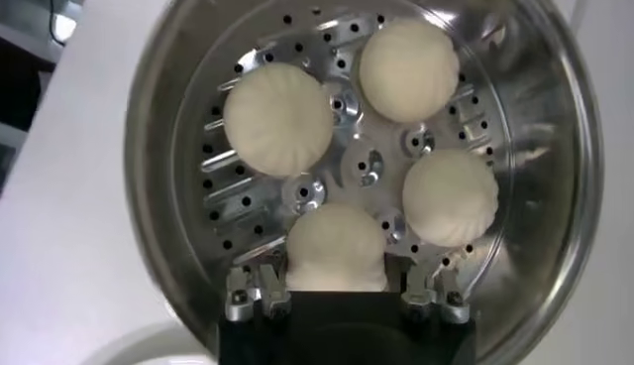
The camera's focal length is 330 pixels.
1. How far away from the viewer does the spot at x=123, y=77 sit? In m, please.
0.361 metres.
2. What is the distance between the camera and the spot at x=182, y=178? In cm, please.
21.3 centimetres.
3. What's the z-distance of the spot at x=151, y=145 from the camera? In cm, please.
17.4 centimetres.
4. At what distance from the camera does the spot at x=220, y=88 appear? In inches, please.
9.2 inches.
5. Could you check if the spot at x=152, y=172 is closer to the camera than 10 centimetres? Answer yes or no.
No.
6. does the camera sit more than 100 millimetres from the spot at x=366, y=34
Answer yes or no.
Yes.
